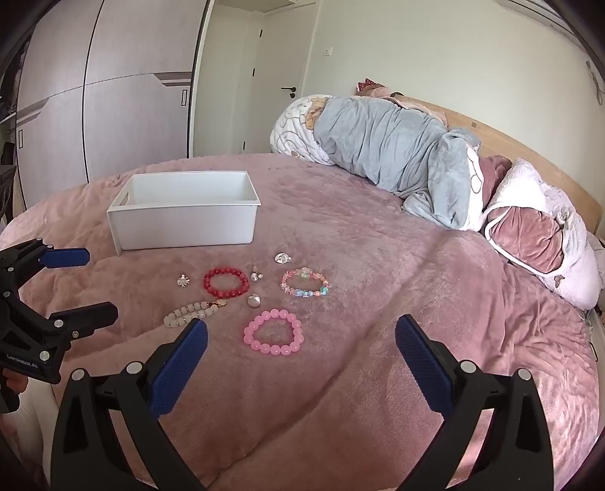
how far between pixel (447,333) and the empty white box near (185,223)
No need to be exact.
47 cm
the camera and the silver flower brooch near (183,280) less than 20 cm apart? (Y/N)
N
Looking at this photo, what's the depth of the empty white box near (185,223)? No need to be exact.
38 cm
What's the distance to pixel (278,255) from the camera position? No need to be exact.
42 cm
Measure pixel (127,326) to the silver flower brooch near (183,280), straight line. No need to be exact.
12 cm
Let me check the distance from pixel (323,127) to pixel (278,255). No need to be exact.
81 cm
